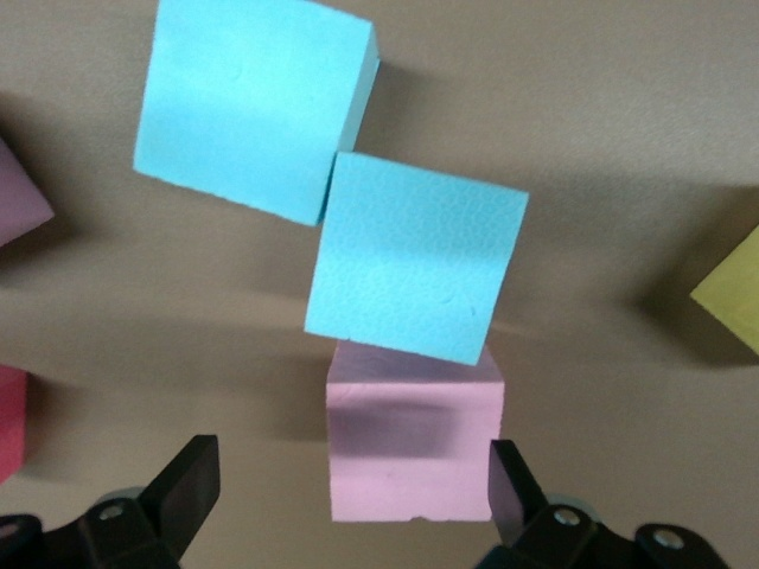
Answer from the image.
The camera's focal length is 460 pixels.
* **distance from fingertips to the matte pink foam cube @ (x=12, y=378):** 0.177 m
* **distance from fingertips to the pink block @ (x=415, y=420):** 0.027 m
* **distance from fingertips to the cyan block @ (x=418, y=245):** 0.082 m
